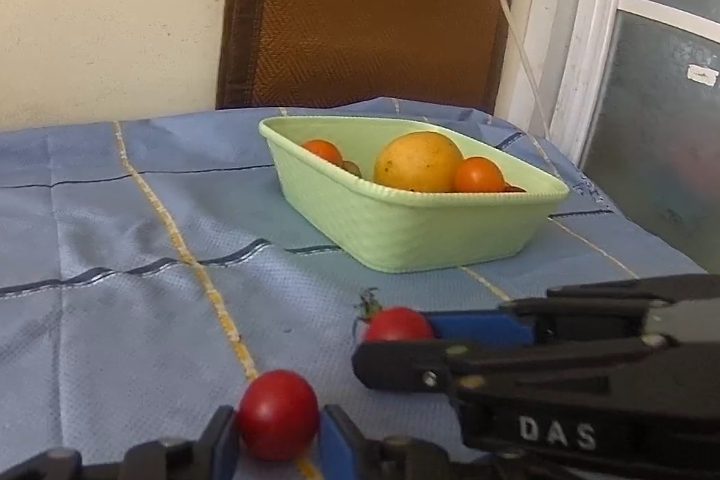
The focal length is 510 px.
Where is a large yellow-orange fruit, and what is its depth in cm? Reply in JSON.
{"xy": [419, 161], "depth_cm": 30.3}
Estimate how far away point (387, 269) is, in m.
0.276
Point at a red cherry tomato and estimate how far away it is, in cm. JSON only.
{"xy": [279, 408], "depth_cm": 14.3}
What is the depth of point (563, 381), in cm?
11.3
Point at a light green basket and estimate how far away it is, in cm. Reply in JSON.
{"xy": [389, 229], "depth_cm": 25.3}
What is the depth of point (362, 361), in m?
0.180
